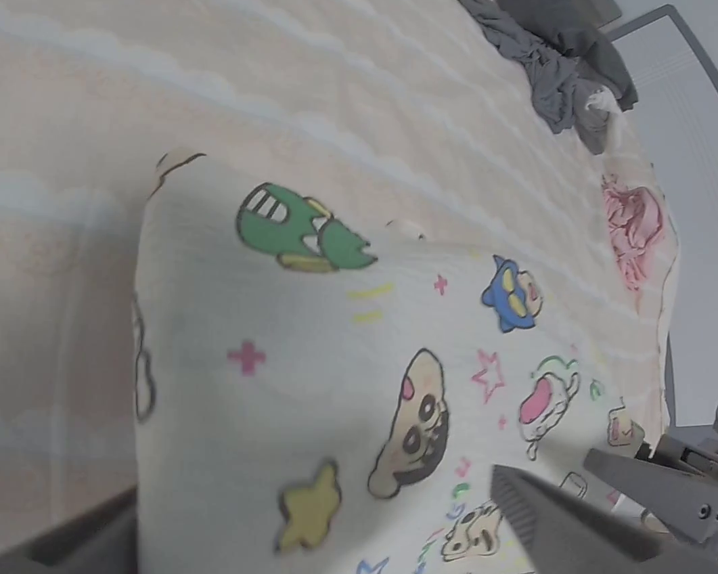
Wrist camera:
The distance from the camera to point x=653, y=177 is 0.736 meters.
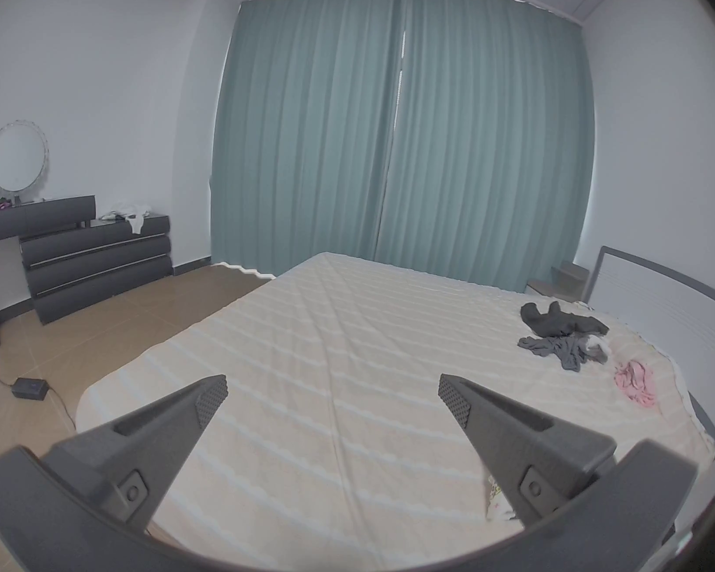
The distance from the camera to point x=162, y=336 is 1.066 meters.
